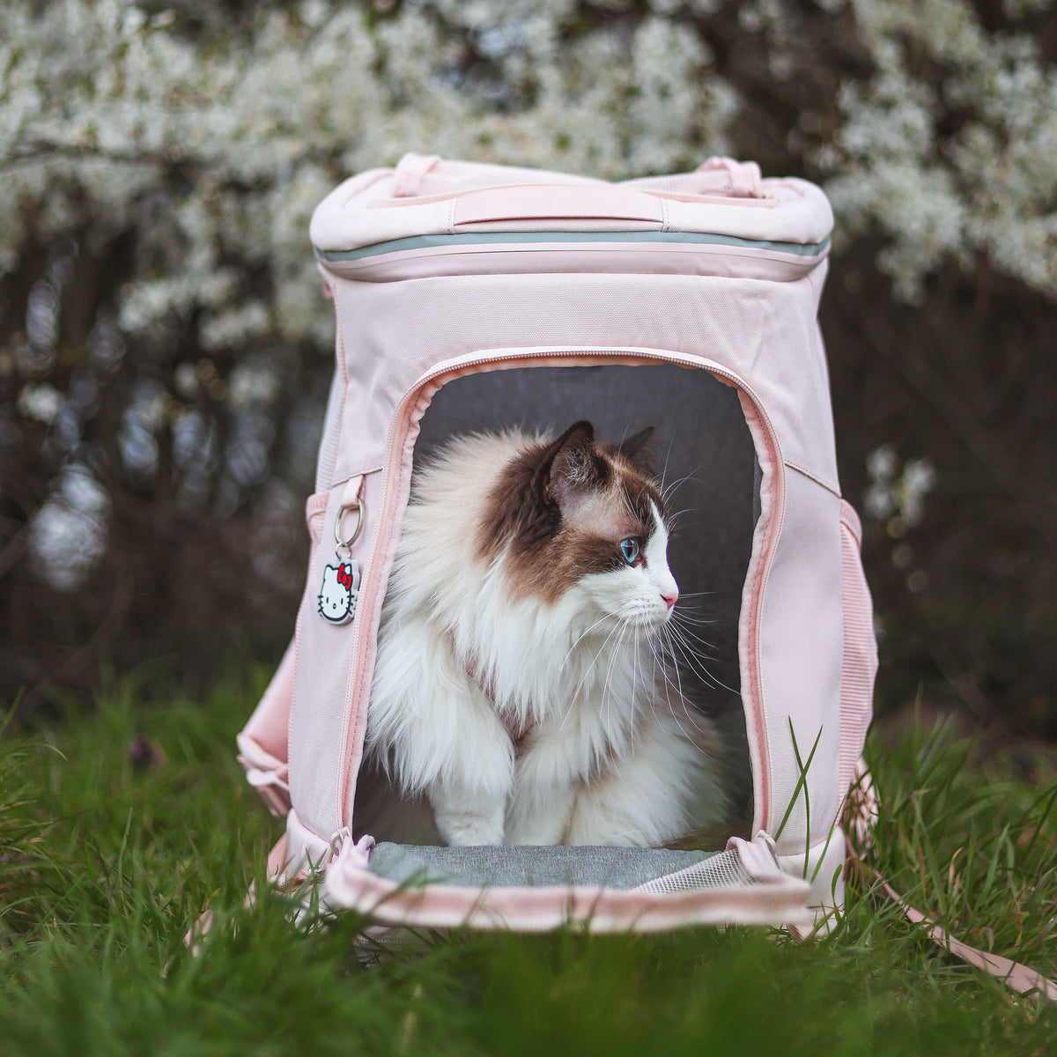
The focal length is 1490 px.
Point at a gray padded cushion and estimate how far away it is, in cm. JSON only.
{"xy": [528, 866], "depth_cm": 82.9}
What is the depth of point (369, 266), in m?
0.870
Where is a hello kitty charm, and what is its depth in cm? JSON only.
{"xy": [344, 566], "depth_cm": 87.4}
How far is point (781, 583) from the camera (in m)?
0.877
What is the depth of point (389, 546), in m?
0.864
